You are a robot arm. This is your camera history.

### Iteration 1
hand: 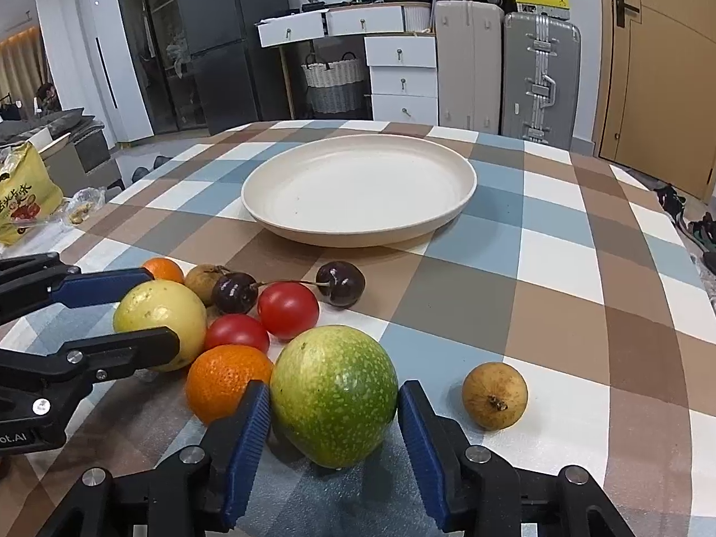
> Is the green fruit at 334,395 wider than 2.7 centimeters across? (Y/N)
Y.

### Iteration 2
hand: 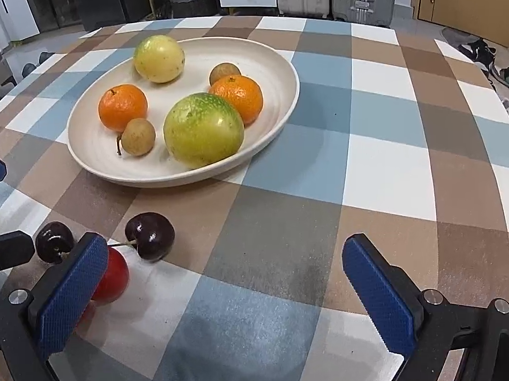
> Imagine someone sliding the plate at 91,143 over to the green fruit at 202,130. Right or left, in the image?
right
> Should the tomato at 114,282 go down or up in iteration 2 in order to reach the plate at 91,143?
up
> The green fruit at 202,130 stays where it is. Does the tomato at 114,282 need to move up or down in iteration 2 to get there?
up
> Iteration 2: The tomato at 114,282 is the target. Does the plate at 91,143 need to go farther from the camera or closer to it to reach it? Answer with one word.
closer
